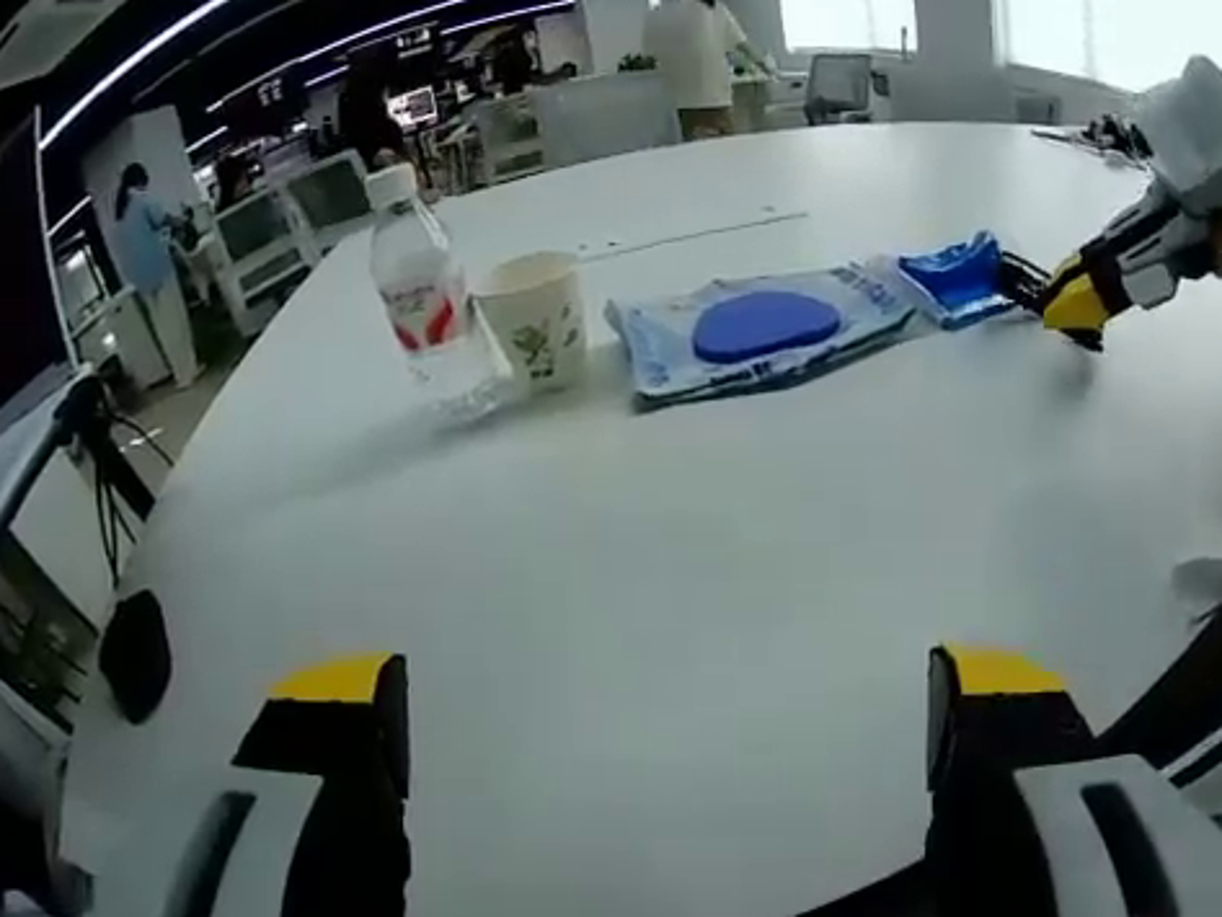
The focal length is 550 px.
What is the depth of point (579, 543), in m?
0.263
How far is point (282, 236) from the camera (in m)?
2.255
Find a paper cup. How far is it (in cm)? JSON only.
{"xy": [528, 295], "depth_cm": 32.4}
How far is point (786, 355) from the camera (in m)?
0.354
